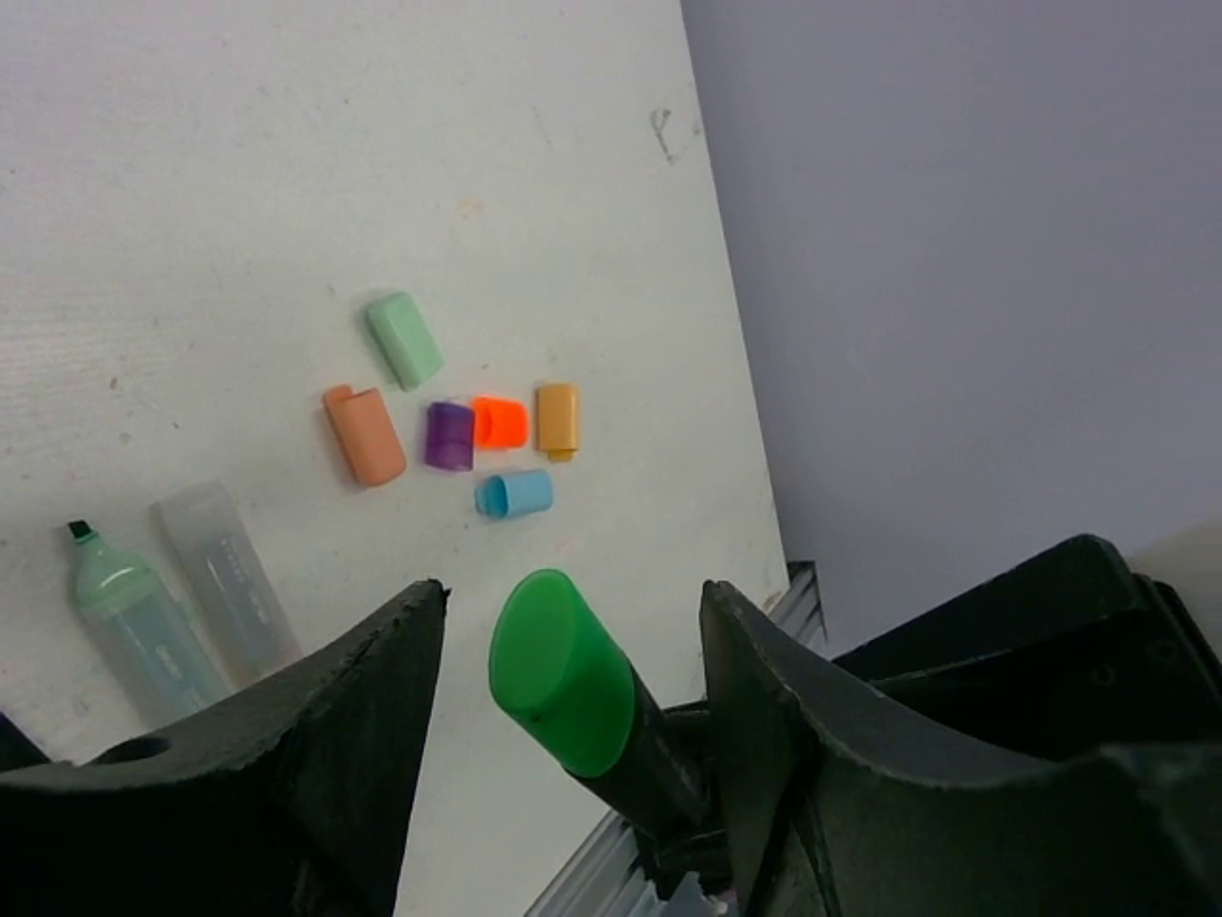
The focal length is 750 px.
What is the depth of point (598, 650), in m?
0.12
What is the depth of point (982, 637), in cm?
18.2
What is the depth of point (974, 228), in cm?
64.0
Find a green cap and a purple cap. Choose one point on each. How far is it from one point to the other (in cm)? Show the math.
Green cap: at (558, 669), depth ~ 11.6 cm
Purple cap: at (451, 421), depth ~ 36.5 cm
Gap in the image plane ~ 9.1 cm
Depth gap = 36.5 - 11.6 = 24.9 cm
Total distance = sqrt(gap in the image plane**2 + depth gap**2) = sqrt(9.1**2 + 24.9**2) = 26.5 cm
